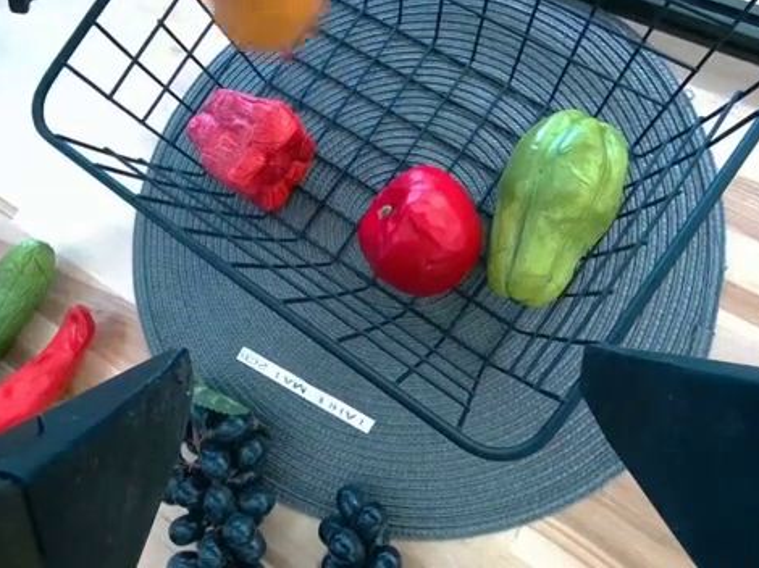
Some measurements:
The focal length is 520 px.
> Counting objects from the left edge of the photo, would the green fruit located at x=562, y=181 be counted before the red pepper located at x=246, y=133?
no
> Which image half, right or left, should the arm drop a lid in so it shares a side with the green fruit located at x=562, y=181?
right
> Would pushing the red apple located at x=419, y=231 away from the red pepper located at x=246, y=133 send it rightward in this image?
yes
